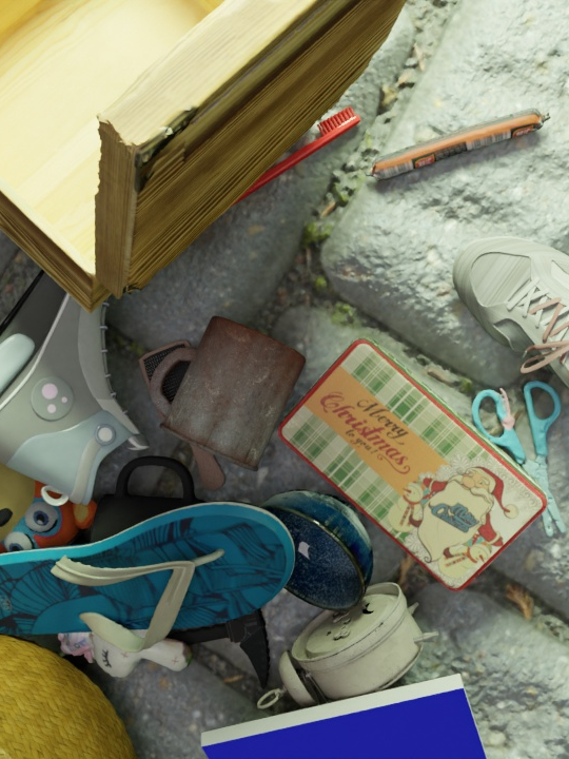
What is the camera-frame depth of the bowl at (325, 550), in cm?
80.6
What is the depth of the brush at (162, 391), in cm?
85.4
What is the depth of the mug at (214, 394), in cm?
81.1
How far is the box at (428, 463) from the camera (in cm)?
80.2
